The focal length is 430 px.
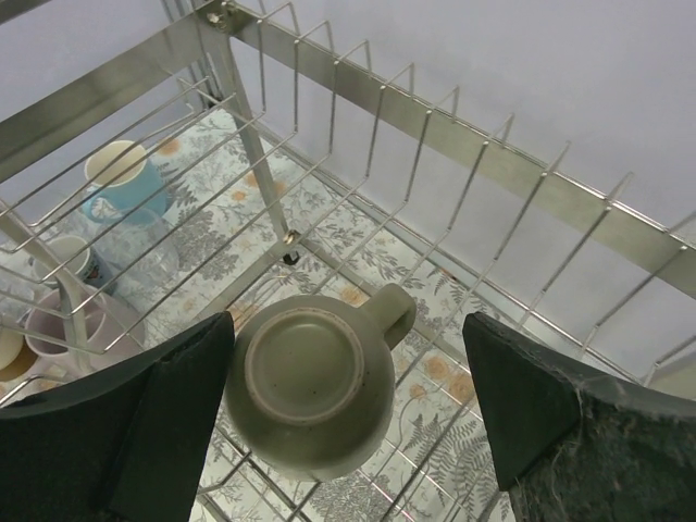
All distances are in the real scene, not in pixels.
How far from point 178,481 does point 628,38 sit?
1.149 feet

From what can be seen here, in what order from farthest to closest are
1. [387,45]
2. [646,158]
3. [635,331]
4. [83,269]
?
[83,269]
[635,331]
[387,45]
[646,158]

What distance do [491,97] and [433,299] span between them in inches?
10.91

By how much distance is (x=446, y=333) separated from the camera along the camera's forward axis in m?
0.554

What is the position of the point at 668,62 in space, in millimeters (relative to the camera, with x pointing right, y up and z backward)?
(205, 132, -273)

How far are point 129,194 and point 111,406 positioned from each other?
56.8 cm

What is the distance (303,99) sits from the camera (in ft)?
1.989

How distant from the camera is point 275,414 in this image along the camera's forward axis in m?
0.124

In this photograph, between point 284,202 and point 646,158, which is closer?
point 646,158

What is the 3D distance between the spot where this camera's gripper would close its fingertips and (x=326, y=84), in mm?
184

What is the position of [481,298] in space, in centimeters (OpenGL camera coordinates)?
(17.6, -4.4, -57.8)

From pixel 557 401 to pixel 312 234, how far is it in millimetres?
563

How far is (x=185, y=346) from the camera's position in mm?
106

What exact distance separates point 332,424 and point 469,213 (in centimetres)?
44.0

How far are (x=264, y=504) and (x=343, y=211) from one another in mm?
400

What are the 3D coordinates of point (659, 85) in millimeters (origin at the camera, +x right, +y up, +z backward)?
(208, 122, -284)

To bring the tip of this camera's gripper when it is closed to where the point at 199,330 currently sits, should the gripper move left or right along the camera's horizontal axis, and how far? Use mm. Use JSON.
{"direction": "left", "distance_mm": 42}

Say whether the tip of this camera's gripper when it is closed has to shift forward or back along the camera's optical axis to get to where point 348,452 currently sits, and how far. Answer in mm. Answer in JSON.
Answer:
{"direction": "back", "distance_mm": 23}

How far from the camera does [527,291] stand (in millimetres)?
551

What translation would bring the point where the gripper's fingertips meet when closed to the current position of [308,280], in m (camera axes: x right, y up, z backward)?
(-0.060, -0.001, -0.445)

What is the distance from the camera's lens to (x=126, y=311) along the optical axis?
539mm

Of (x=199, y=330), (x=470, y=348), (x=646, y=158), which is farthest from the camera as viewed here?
(x=646, y=158)

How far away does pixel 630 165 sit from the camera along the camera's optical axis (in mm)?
336

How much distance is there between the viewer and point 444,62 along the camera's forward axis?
0.393m

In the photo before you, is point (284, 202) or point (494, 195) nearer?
point (494, 195)

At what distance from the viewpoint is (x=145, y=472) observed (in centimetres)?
8.4

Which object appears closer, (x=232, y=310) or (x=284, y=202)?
(x=232, y=310)
